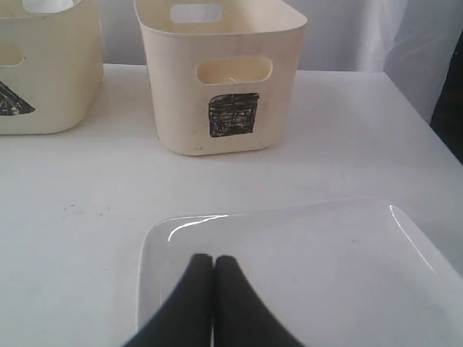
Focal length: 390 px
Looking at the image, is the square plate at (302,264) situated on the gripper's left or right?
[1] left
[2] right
2
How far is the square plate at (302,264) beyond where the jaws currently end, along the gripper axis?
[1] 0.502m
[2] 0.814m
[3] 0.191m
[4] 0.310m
3
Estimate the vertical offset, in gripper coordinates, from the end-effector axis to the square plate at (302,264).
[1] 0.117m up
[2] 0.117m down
2
